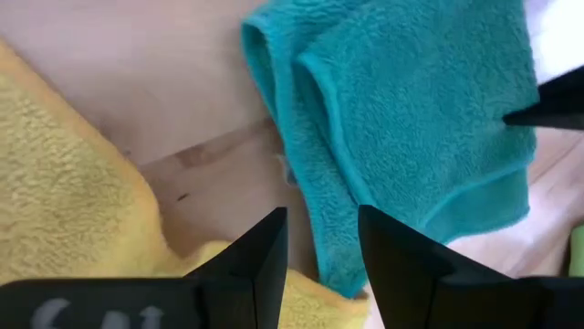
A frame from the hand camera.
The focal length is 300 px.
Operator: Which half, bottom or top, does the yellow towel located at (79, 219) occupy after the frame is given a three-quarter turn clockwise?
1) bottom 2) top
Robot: 1
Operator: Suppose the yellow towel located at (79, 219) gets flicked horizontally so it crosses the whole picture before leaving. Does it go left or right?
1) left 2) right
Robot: 2
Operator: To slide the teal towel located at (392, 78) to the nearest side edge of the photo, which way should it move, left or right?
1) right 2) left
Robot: 1
